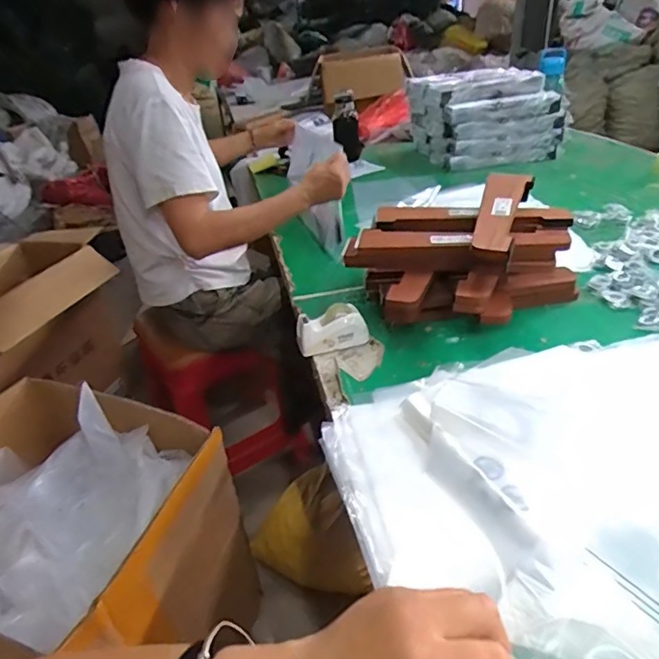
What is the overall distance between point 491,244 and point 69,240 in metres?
1.33

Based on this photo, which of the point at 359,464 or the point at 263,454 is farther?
the point at 263,454

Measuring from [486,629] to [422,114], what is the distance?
1.78 m

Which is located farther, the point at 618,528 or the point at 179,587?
the point at 179,587

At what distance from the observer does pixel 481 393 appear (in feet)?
2.14

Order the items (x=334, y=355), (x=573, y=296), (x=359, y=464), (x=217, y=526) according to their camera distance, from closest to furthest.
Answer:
(x=359, y=464) < (x=217, y=526) < (x=334, y=355) < (x=573, y=296)

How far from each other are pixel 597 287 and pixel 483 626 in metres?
0.83

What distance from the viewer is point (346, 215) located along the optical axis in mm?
1471

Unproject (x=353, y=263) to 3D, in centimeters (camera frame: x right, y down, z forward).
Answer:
(4.2, -11.7, 90.4)

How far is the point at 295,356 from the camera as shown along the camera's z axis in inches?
52.26

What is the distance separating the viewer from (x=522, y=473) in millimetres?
571

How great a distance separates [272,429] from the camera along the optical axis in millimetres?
1419

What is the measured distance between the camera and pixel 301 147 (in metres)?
1.48

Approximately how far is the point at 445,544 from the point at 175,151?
2.673 ft

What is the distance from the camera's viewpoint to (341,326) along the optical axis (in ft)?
2.79

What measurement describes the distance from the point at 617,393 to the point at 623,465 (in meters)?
0.15

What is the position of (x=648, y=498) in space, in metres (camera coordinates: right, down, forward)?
(0.339, 0.179, 0.543)

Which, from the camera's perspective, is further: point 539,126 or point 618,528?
point 539,126

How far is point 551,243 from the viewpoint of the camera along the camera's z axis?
0.85 meters

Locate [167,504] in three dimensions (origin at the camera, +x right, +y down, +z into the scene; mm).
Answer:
(-190, 205, 600)

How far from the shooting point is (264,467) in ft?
4.68

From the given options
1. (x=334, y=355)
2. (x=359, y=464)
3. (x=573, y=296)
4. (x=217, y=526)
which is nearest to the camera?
(x=359, y=464)

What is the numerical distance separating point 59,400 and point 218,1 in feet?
2.96
